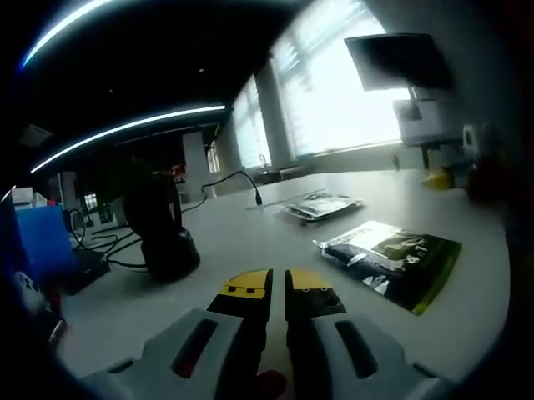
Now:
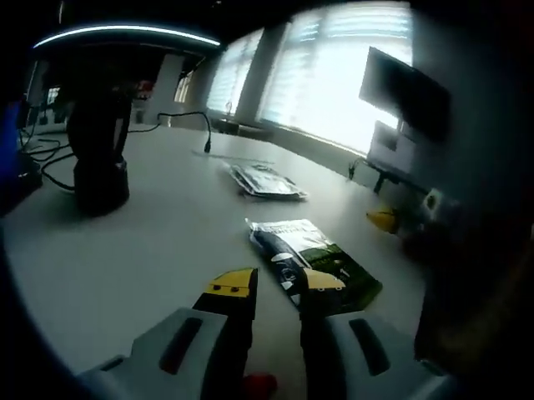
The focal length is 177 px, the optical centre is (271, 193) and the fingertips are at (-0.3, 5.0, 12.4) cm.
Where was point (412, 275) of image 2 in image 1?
[489, 220]
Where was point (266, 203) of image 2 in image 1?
[330, 223]
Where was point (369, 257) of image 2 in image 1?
[440, 224]
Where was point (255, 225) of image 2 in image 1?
[324, 243]
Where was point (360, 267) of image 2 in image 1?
[435, 236]
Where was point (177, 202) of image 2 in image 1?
[246, 251]
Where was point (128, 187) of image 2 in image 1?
[196, 251]
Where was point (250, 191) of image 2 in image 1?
[310, 218]
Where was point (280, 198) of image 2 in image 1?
[341, 213]
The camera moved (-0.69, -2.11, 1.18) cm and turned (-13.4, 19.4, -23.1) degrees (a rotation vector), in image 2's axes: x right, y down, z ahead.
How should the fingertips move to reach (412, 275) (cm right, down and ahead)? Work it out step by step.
In image 1: (489, 220)
Lens distortion: too large to triangulate
Depth by eye ≈ 19.9 cm
Right of the camera ≈ 23.6 cm
Down from the camera ≈ 13.8 cm
Offset = (right, down, depth) − fingertips = (23.6, 13.8, 19.9) − (-0.3, 5.0, 12.4) = (23.9, 8.8, 7.5) cm
Between the fingers? no
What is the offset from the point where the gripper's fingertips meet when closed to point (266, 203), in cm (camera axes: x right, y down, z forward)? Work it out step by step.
In image 1: (330, 223)
Lens distortion: too large to triangulate
Depth by eye ≈ 30.2 cm
Right of the camera = (x − centre x) × depth / focal length = (266 − 271) × 30.2 / 177 = -0.9 cm
Down from the camera = (y − centre y) × depth / focal length = (203 − 193) × 30.2 / 177 = 1.7 cm
Offset = (right, down, depth) − fingertips = (-0.9, 1.7, 30.2) − (-0.3, 5.0, 12.4) = (-0.6, -3.3, 17.8) cm
Between the fingers? no
